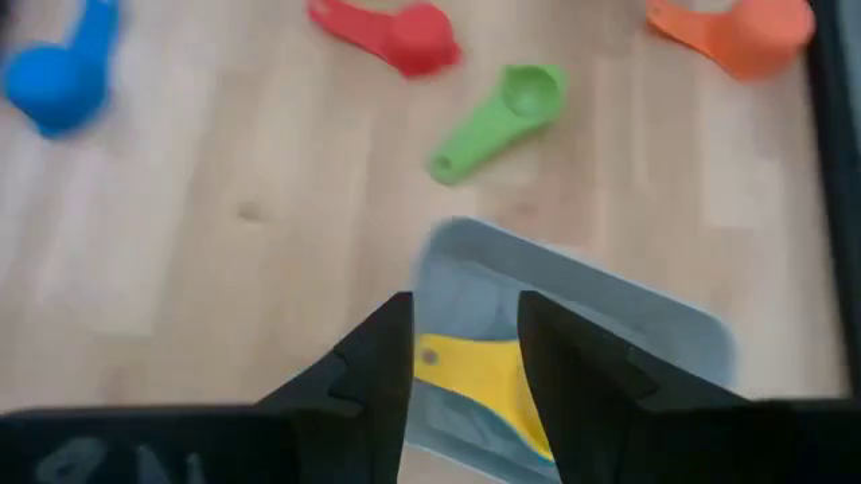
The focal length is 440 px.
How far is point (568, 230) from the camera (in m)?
0.349
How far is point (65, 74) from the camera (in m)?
0.335
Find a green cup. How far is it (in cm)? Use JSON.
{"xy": [521, 108], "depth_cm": 36.1}
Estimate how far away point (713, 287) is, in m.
0.342
